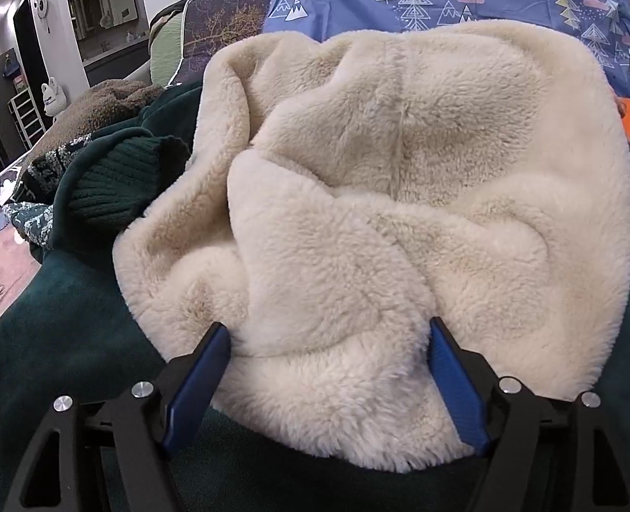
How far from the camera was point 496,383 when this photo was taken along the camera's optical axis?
0.222ft

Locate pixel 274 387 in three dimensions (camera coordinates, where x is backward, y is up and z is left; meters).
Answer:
(-0.099, -0.045, 0.014)

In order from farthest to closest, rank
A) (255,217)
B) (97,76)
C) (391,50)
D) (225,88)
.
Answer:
(97,76) → (225,88) → (391,50) → (255,217)

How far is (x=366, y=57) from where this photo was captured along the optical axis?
0.497 feet

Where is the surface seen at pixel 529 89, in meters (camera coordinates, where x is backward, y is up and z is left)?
(-0.116, 0.088, -0.113)

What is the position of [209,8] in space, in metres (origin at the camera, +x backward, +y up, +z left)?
(-0.891, 0.997, 0.444)

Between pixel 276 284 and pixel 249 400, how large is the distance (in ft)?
0.14

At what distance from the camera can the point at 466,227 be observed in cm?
11.5

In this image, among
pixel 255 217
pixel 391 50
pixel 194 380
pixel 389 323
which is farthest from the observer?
pixel 391 50

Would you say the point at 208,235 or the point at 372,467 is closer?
the point at 372,467

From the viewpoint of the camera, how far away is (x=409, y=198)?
146mm

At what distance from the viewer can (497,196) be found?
11.9cm

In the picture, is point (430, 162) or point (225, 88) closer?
point (430, 162)

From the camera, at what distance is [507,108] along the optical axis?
122 mm

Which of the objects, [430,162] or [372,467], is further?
[430,162]

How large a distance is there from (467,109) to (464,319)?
10.3 cm

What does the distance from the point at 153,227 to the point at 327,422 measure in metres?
0.12

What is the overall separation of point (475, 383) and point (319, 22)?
1.06 metres

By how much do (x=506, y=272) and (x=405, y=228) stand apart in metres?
0.05

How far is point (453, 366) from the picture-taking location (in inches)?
3.21

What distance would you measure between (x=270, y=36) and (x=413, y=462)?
271 millimetres

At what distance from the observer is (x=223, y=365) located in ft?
0.33

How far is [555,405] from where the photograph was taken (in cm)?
5.8
